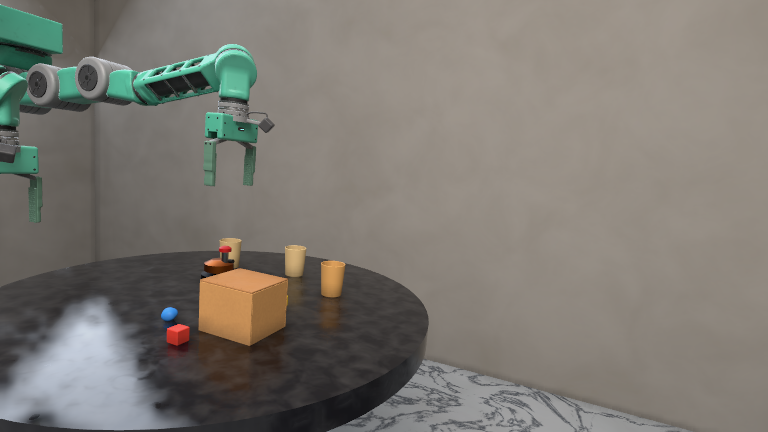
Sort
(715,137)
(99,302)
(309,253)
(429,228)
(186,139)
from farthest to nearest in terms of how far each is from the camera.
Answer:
(186,139)
(309,253)
(429,228)
(715,137)
(99,302)

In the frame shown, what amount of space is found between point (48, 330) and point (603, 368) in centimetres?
225.9

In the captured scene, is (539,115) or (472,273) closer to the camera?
(539,115)

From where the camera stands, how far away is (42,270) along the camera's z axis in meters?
3.210

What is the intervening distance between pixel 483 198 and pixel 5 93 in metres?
1.947

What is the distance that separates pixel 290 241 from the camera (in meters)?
2.755

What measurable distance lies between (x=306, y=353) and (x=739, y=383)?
2.123m

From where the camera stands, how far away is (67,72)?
3.225 ft

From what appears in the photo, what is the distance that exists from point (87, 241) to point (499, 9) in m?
3.680

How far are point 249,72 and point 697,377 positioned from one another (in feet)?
7.613

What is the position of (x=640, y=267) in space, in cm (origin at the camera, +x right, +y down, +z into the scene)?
(124.6, 25.0, 197.2)

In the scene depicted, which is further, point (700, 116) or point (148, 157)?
point (148, 157)

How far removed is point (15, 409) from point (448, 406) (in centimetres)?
175.8

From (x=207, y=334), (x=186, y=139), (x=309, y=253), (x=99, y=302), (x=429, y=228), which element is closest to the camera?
(x=207, y=334)

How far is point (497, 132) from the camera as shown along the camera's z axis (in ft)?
7.140

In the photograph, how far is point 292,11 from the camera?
259.9 centimetres

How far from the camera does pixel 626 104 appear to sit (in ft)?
6.358

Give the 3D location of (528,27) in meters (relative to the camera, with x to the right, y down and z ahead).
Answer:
(0.738, -0.963, 2.075)

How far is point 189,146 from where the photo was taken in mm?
3036

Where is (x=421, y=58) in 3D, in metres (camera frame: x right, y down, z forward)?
(0.213, -0.893, 2.302)

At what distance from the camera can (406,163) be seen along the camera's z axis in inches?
94.06

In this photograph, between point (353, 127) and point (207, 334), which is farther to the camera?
point (353, 127)

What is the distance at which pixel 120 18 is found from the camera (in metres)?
3.204
